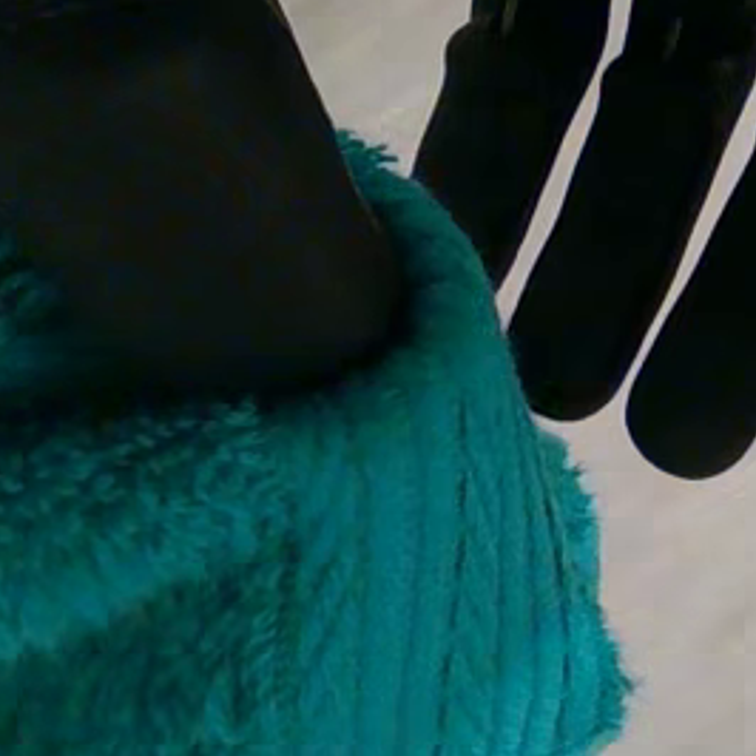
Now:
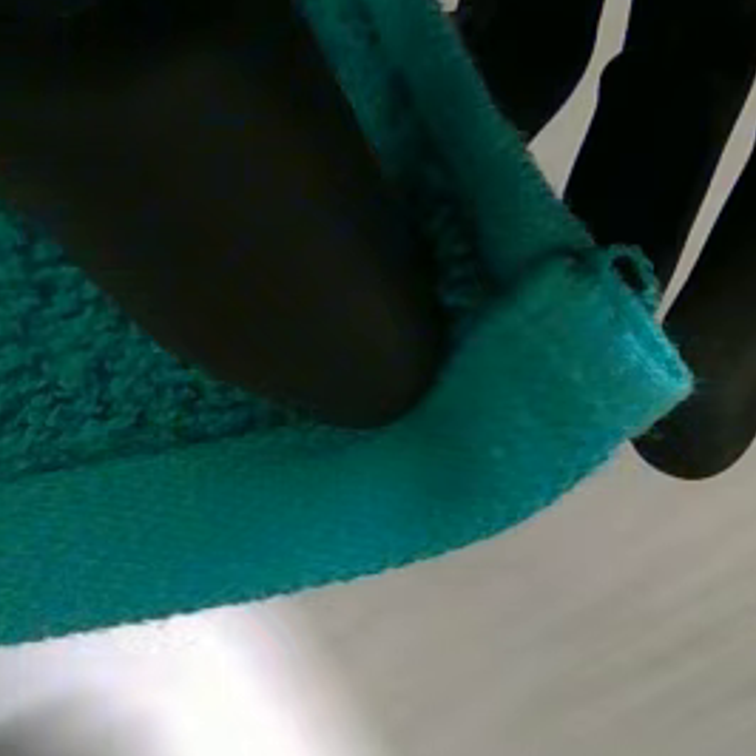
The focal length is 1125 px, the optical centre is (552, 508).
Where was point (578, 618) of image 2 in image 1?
out of view
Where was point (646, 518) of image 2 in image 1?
out of view
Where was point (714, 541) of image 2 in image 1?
out of view
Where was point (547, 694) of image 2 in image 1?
out of view
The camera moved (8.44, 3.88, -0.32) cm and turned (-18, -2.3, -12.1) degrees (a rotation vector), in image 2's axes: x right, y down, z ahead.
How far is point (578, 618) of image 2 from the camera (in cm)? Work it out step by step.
Same point in image 1: out of view, so can't triangulate
Depth by eye ≈ 61.8 cm
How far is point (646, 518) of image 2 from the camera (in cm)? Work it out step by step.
Same point in image 1: out of view, so can't triangulate
Depth by eye ≈ 59.6 cm
